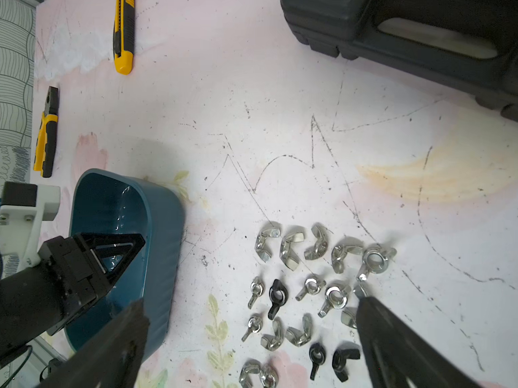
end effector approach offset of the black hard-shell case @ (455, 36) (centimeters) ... 14.5
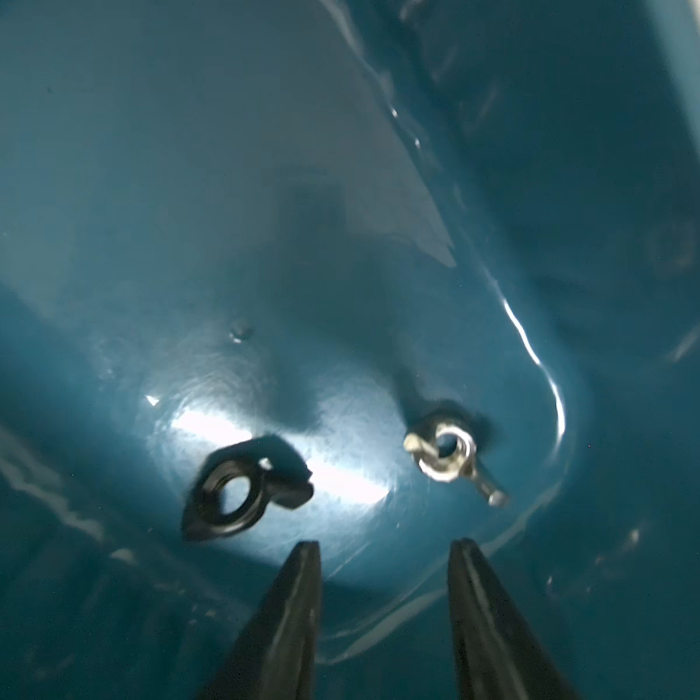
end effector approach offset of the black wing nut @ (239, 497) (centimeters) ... 2.5
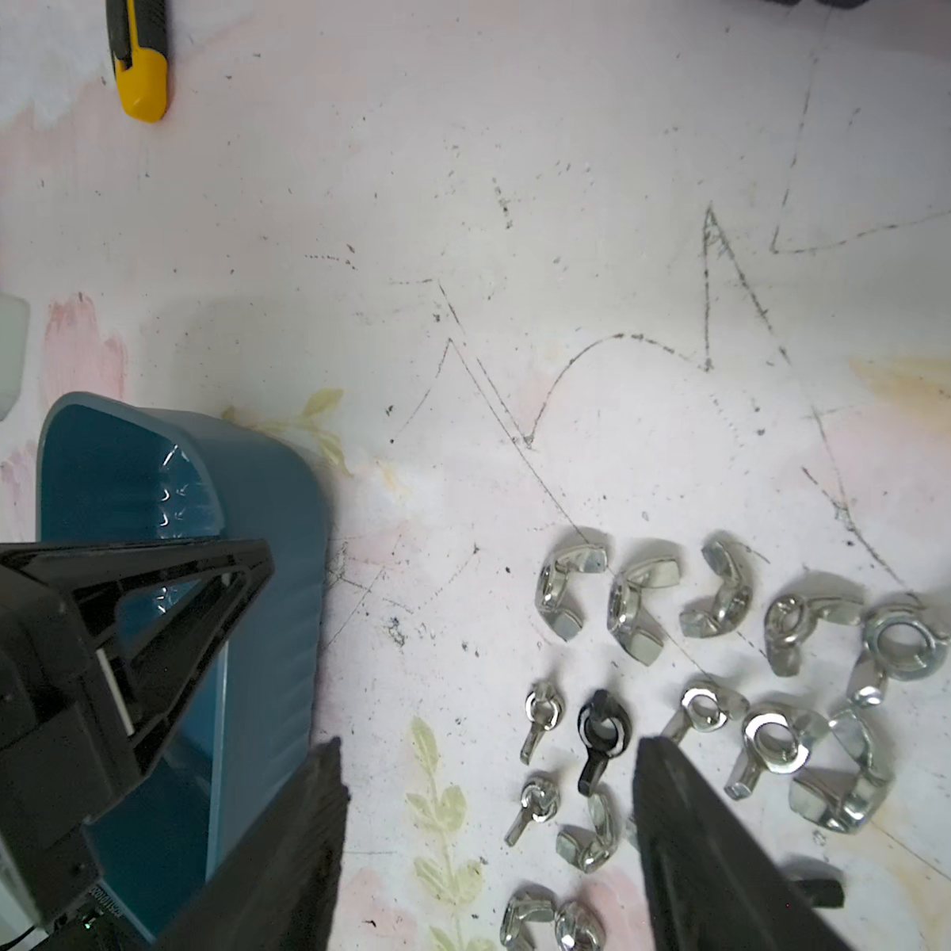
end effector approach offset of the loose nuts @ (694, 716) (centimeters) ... 7.2
